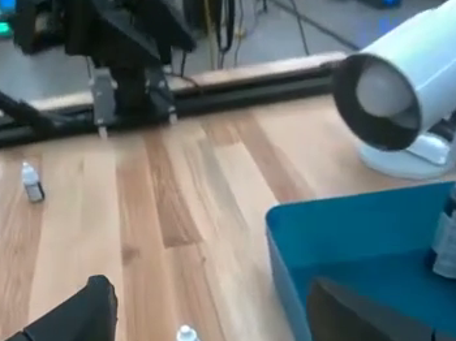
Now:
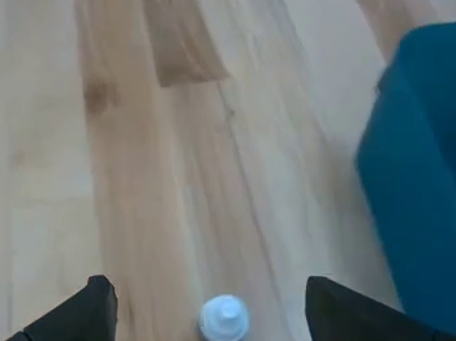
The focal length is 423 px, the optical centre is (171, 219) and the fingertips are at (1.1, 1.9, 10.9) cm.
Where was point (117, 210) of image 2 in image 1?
[137, 308]
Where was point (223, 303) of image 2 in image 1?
[186, 331]
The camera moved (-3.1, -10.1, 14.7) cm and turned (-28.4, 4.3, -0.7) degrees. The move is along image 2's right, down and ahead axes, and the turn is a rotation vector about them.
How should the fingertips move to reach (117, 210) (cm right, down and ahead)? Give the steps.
In image 1: (137, 308)
Lens distortion: small
Corrected for the turn = (137, 308) rotated by (28.4, -4.3, 0.7) degrees = (103, 93)
Parallax in y = 93 - 210 = -117 px
Pixels from centre = 93 - 219 = -126 px
Depth = (focal length · move down - pixels from centre · move ahead) / parallax = (423 · (-10.1) - (-126) · 14.7) / (-117) = (-4272.3 - (-1852.2)) / (-117) = -2420.1 / (-117) = 20.7 cm
Right of the camera = (x - centre x) · depth / focal length = (117 - 171) · 20.7 / 423 = -2.6 cm
Down from the camera = (y - centre y) · depth / focal length = (210 - 219) · 20.7 / 423 = -0.4 cm
Offset = (right, down, depth) - fingertips = (-2.6, -0.4, 20.7) - (1.1, 1.9, 10.9) = (-3.7, -2.3, 9.8) cm
Would closing now pinch that exact spot? no
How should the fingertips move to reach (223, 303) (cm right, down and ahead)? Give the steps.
In image 1: (186, 331)
Lens distortion: small
Corrected for the turn = (186, 331) rotated by (28.4, -4.3, 0.7) degrees = (154, 117)
Parallax in y = 117 - 303 = -186 px
Pixels from centre = 117 - 219 = -102 px
Depth = (focal length · move down - pixels from centre · move ahead) / parallax = (423 · (-10.1) - (-102) · 14.7) / (-186) = (-4272.3 - (-1499.4)) / (-186) = -2772.9 / (-186) = 14.9 cm
Right of the camera = (x - centre x) · depth / focal length = (223 - 171) · 14.9 / 423 = 1.8 cm
Down from the camera = (y - centre y) · depth / focal length = (303 - 219) · 14.9 / 423 = 3.0 cm
Offset = (right, down, depth) - fingertips = (1.8, 3.0, 14.9) - (1.1, 1.9, 10.9) = (0.7, 1.1, 4.0) cm
Would closing now pinch that exact spot? no
